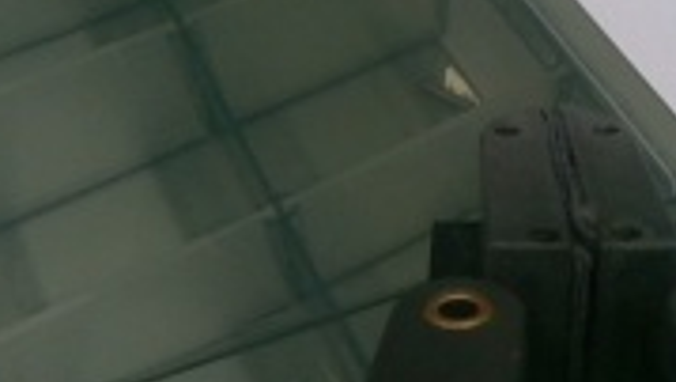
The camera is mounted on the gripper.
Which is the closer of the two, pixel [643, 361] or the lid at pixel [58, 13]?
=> Pixel [643, 361]
